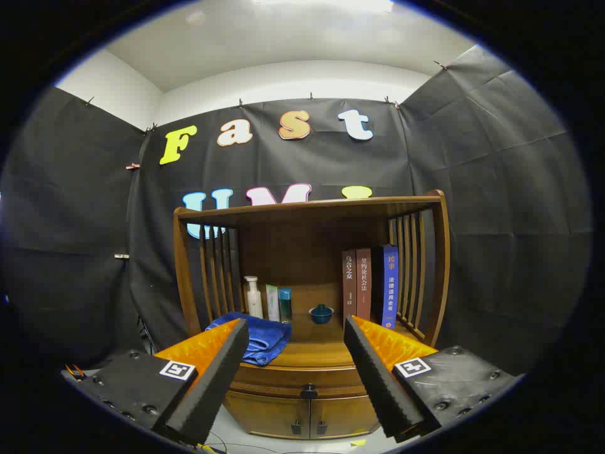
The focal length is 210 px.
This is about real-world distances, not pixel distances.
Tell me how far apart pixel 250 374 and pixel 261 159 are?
1126 mm

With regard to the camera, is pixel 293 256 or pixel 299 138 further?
pixel 299 138

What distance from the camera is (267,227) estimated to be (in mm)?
721

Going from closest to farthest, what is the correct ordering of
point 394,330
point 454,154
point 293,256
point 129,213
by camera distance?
point 394,330 → point 293,256 → point 454,154 → point 129,213

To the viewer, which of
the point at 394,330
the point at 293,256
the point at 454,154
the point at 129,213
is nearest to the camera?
the point at 394,330

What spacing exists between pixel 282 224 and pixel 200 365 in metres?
0.628

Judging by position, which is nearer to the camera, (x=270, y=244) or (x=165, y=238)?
(x=270, y=244)

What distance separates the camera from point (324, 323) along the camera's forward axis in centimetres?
56.3

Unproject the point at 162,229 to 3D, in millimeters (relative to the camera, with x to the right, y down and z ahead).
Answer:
(-839, 6, 1042)

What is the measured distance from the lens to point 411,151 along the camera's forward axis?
1.078m

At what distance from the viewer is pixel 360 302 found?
19.97 inches

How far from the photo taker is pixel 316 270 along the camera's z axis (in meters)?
0.690

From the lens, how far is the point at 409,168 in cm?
107.8

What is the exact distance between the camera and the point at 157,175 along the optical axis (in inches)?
43.17

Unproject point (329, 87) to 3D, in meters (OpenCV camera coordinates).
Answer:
(0.220, -1.224, 1.223)

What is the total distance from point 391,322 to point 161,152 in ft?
5.500

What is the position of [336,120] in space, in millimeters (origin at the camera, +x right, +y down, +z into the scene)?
(218, -779, 1136)

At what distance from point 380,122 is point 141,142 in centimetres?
177.7

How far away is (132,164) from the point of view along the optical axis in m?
1.025

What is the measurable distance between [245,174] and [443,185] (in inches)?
42.82

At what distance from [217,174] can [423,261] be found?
1119 millimetres

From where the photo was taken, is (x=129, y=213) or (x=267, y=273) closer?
(x=267, y=273)

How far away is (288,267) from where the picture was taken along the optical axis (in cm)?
70.0
